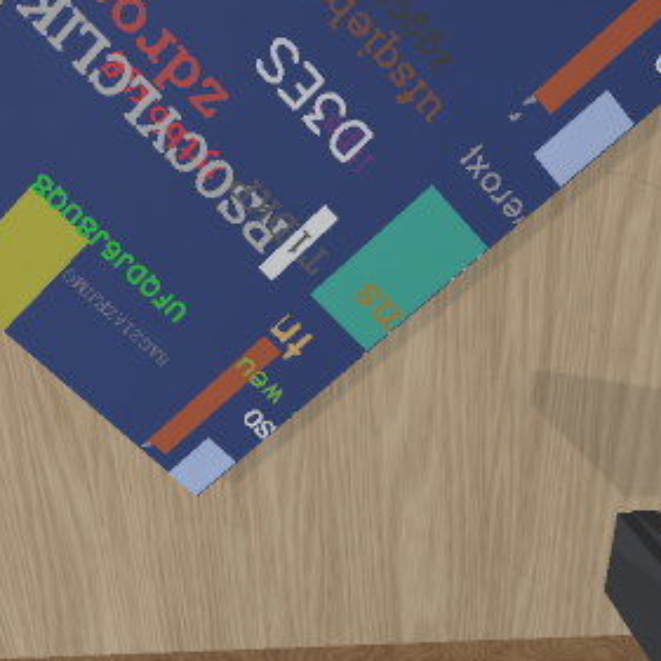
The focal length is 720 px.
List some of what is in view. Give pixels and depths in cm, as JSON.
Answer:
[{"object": "book", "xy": [297, 59], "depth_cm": 23.0}]

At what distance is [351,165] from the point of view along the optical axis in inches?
9.58

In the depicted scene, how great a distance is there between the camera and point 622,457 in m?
0.316

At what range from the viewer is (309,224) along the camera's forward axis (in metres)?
0.250

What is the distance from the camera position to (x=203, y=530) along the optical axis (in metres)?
0.316

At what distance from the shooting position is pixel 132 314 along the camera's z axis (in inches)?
10.10

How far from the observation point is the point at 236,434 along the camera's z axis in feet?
0.909

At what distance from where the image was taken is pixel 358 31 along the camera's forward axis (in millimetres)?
229
